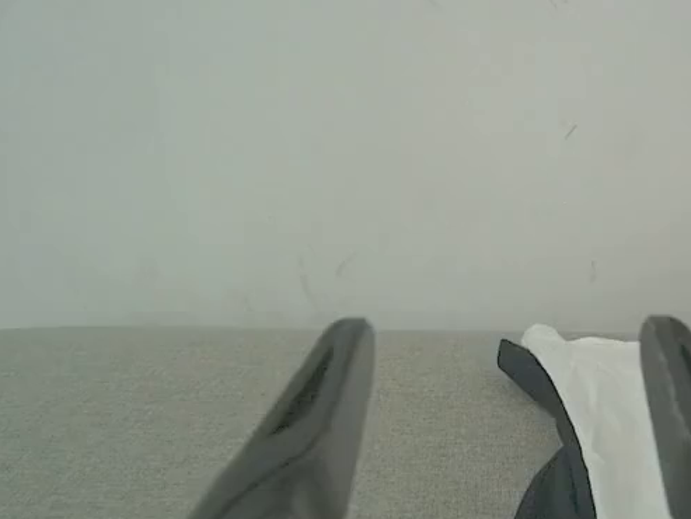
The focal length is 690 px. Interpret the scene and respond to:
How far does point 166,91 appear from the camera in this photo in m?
0.630

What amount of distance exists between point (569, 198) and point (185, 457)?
1.215ft

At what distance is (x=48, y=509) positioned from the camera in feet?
1.171

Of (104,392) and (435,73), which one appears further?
(435,73)

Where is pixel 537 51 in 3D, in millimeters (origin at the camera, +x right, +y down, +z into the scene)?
(151, -169, 540)

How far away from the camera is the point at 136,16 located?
60.9 centimetres

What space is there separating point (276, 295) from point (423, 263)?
143 mm

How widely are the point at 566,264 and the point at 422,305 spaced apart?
141 millimetres

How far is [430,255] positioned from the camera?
2.086 ft

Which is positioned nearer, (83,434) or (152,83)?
(83,434)

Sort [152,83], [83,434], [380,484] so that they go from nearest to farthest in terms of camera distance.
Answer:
1. [380,484]
2. [83,434]
3. [152,83]

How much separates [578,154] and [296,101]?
241mm

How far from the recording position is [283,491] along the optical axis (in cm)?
8.1

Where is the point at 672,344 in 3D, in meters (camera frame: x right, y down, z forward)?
(0.045, 0.012, 0.091)

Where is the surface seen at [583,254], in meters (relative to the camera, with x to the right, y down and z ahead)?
(0.212, -0.003, 0.601)

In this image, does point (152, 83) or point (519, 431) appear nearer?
point (519, 431)

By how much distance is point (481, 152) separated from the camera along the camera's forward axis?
58.6cm

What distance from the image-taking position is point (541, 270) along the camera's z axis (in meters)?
0.617

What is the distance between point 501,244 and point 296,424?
0.545m

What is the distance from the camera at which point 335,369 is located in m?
0.099

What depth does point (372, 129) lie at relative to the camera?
601 millimetres

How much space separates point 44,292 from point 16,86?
0.636 feet

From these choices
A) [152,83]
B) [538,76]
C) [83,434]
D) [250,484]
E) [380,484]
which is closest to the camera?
[250,484]
